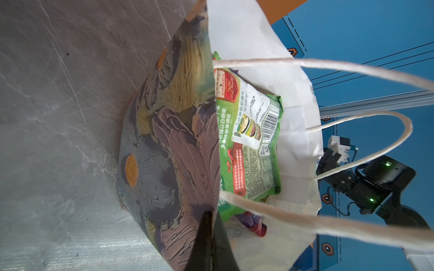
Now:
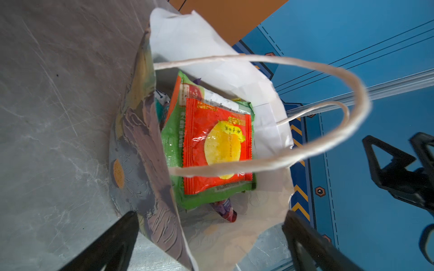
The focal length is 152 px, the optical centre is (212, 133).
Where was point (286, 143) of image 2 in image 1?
[315, 153]
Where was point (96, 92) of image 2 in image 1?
[108, 76]
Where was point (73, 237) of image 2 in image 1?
[77, 227]
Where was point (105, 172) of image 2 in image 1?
[112, 162]
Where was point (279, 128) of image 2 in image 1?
[308, 135]
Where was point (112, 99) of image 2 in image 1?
[124, 85]
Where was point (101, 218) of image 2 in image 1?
[106, 210]
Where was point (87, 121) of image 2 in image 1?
[96, 107]
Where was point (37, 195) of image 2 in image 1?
[41, 181]
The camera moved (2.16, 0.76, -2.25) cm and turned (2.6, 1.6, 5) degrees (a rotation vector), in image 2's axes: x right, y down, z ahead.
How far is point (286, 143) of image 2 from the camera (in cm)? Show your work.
Same point in image 1: (315, 153)
Lens distortion: small
Without the rotation = (315, 153) rotated by (-2.6, -1.6, -5) degrees = (311, 151)
Disparity in x = 311 - 286 = 25 px
Pixels from centre = 311 - 212 = 99 px
Depth = (focal length * move right - pixels from centre * move ahead) / disparity = (152 * 2.16 - 99 * (-2.25)) / 25 = (328.32 - (-222.75)) / 25 = 551.07 / 25 = 22.0 cm
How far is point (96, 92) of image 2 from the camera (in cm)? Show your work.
Same point in image 1: (108, 76)
Lens distortion: small
Without the rotation = (108, 76) rotated by (-2.6, -1.6, -5) degrees = (99, 92)
Disparity in x = 99 - 96 = 3 px, too small to triangulate
Estimated depth: about 28.6 cm
